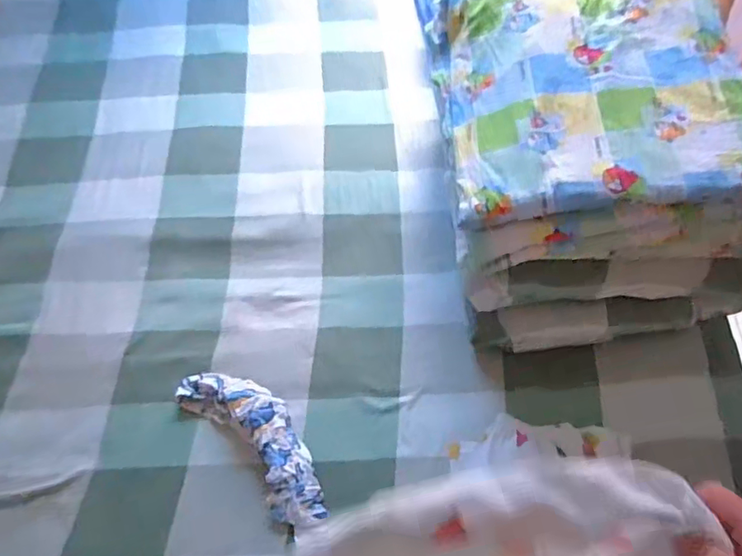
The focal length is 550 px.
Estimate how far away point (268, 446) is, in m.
0.96
